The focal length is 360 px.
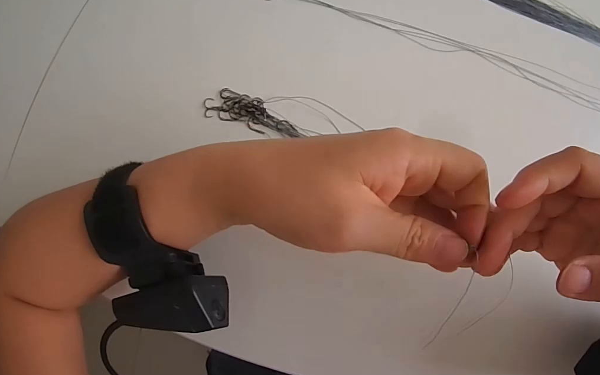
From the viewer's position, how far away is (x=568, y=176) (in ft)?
0.39

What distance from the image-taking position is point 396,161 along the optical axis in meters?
0.14

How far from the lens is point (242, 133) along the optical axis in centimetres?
25.6

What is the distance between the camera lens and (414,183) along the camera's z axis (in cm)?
14.5

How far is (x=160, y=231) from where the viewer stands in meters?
0.16

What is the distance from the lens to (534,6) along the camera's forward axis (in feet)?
0.88

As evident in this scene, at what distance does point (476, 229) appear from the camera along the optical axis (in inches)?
5.61

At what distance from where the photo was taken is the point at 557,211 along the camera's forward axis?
0.14 metres

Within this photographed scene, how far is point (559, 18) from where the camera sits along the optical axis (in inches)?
10.40

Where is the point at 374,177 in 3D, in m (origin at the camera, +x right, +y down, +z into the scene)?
(0.029, -0.004, 0.139)

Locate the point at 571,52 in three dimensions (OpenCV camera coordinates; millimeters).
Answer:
(258, -123, 255)
